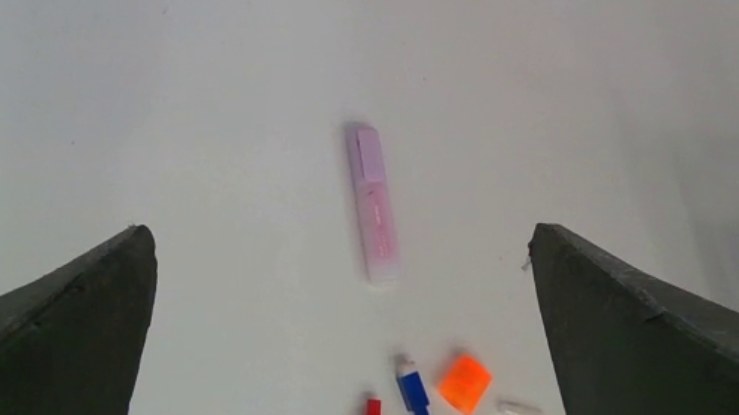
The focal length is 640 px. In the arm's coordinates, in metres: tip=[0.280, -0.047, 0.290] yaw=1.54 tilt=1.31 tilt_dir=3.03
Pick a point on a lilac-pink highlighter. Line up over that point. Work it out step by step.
Lilac-pink highlighter: pixel (378, 226)
Spot straight below the gripper: (221, 369)
Offset right in the picture ≈ 0.101 m
Offset up in the picture ≈ 0.099 m
Picture right, in the arm's axes = (cos(yaw), sin(yaw)) = (cos(1.54), sin(1.54)) = (0.031, 1.000)
Picture up, in the arm's axes = (-sin(yaw), cos(yaw)) = (-1.000, 0.031)
Move = offset right × picture right + offset up × picture up = 0.101 × (0.031, 1.000) + 0.099 × (-1.000, 0.031) = (-0.096, 0.104) m
Goal = tip + move = (0.280, -0.047) + (-0.096, 0.104) = (0.184, 0.057) m
Distance to move = √((-0.096)² + 0.104²) = 0.142 m
Lined up before moving (within 0.02 m)? 0.142 ≥ 0.02, so no
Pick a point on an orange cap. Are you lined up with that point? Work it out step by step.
Orange cap: pixel (466, 383)
Spot straight below the gripper: (221, 369)
Offset right in the picture ≈ 0.162 m
Offset up in the picture ≈ -0.005 m
Picture right, in the arm's axes = (cos(yaw), sin(yaw)) = (cos(1.54), sin(1.54)) = (0.031, 1.000)
Picture up, in the arm's axes = (-sin(yaw), cos(yaw)) = (-1.000, 0.031)
Move = offset right × picture right + offset up × picture up = 0.162 × (0.031, 1.000) + (-0.005) × (-1.000, 0.031) = (0.010, 0.162) m
Goal = tip + move = (0.280, -0.047) + (0.010, 0.162) = (0.290, 0.115) m
Distance to move = √(0.010² + 0.162²) = 0.162 m
Lined up (within 0.02 m)? 0.162 ≥ 0.02, so no
